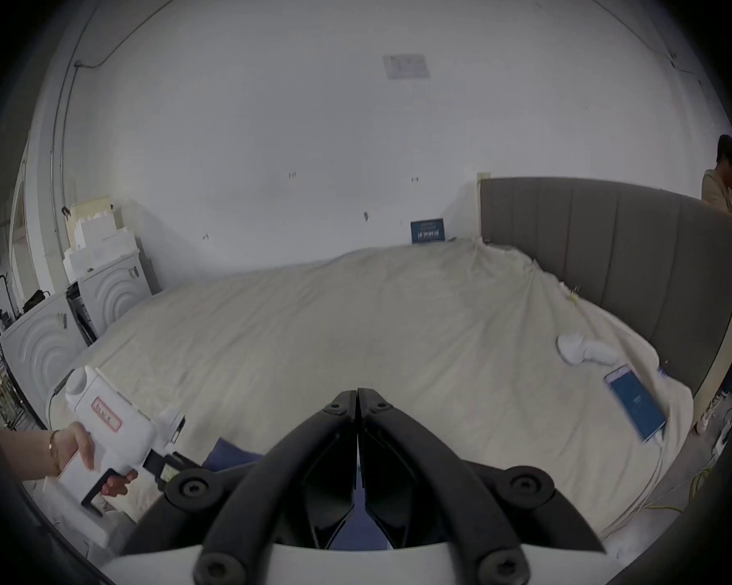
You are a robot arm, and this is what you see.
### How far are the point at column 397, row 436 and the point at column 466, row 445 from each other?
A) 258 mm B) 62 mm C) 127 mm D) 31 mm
A)

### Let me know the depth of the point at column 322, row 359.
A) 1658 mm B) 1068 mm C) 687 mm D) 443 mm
D)

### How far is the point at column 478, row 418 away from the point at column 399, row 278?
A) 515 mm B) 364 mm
A)

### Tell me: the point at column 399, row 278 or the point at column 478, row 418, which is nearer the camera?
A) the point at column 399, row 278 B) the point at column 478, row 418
B)

